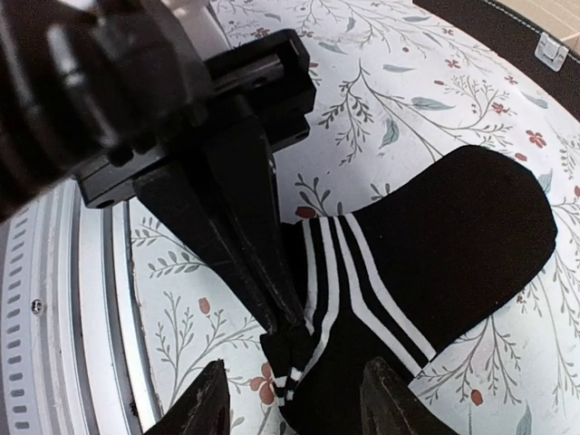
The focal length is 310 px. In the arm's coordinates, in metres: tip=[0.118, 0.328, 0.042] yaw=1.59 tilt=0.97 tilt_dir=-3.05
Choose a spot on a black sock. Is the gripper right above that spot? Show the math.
Black sock: pixel (453, 236)
Going straight down, the gripper lands at: (301, 373)
Error right in the picture ≈ 0.076 m
Error up in the picture ≈ 0.058 m
Picture right, in the arm's axes = (cos(yaw), sin(yaw)) = (cos(1.59), sin(1.59)) = (-0.019, 1.000)
Picture up, in the arm's axes = (-sin(yaw), cos(yaw)) = (-1.000, -0.019)
Move = error right × picture right + error up × picture up = 0.076 × (-0.019, 1.000) + 0.058 × (-1.000, -0.019) = (-0.059, 0.075) m
Target = tip + move = (0.118, 0.328) + (-0.059, 0.075) = (0.059, 0.403) m
Distance to move = √((-0.059)² + 0.075²) = 0.095 m
Lined up (within 0.02 m)? 0.095 ≥ 0.02, so no
